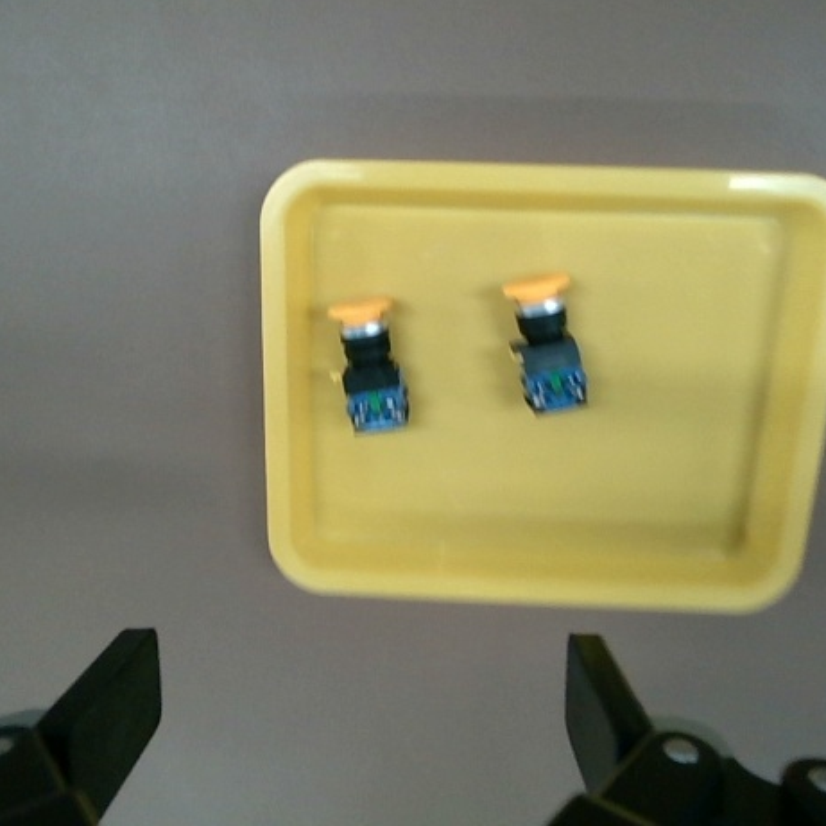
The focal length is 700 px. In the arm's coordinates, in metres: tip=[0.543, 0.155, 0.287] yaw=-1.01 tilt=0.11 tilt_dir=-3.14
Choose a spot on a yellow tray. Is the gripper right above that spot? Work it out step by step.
Yellow tray: pixel (660, 495)
Spot straight below the gripper: (422, 397)
Offset right in the picture ≈ 0.156 m
Offset up in the picture ≈ -0.066 m
Picture right, in the arm's axes = (cos(yaw), sin(yaw)) = (cos(-1.01), sin(-1.01)) = (0.532, -0.847)
Picture up, in the arm's axes = (-sin(yaw), cos(yaw)) = (0.847, 0.532)
Move = offset right × picture right + offset up × picture up = 0.156 × (0.532, -0.847) + (-0.066) × (0.847, 0.532) = (0.027, -0.167) m
New position = tip + move = (0.543, 0.155) + (0.027, -0.167) = (0.570, -0.012) m
Distance to move = √(0.027² + (-0.167)²) = 0.169 m
Lined up (within 0.02 m)? 0.169 ≥ 0.02, so no
